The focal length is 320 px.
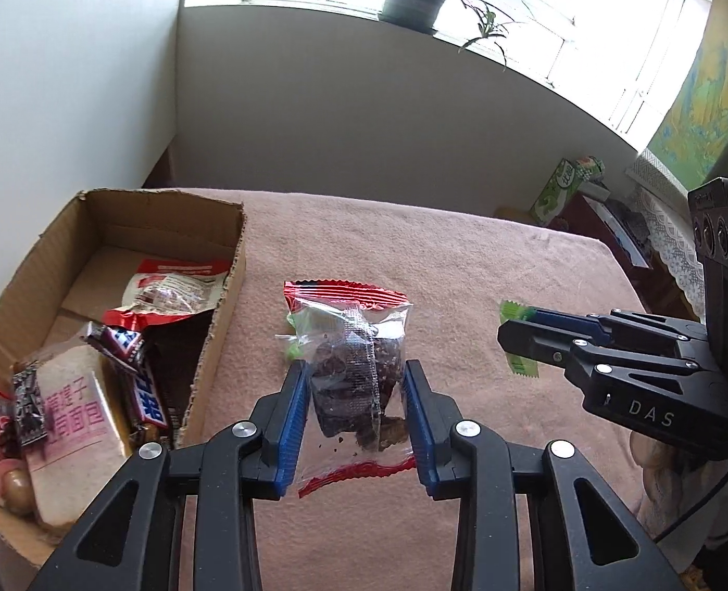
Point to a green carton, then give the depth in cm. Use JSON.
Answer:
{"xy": [565, 188], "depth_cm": 83.8}

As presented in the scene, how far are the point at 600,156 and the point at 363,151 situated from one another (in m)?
0.856

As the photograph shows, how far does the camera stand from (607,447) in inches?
8.89

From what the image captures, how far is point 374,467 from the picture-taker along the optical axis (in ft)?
0.358

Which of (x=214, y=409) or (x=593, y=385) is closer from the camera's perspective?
(x=593, y=385)

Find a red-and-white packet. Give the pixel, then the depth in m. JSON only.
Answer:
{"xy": [175, 289], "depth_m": 0.177}

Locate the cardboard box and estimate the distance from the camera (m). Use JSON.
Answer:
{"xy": [216, 315], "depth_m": 0.155}

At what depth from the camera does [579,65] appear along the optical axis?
1.162 meters

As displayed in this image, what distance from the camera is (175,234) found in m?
0.225

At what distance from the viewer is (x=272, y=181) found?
76.9 cm

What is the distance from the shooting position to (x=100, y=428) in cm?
11.1

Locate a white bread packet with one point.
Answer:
(73, 409)

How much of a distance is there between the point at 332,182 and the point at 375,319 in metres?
0.759

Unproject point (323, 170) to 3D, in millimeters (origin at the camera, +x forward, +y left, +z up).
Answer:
(774, 103, 321)

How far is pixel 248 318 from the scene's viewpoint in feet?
0.751

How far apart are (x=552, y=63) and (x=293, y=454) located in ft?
6.639

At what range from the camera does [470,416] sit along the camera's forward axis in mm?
221

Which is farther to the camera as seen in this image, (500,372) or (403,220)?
(403,220)

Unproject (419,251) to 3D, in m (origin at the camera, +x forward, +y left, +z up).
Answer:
(0.326, -0.057, 0.045)

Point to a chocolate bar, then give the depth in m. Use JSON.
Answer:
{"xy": [141, 383], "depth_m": 0.148}

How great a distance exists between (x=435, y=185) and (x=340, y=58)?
0.456 metres
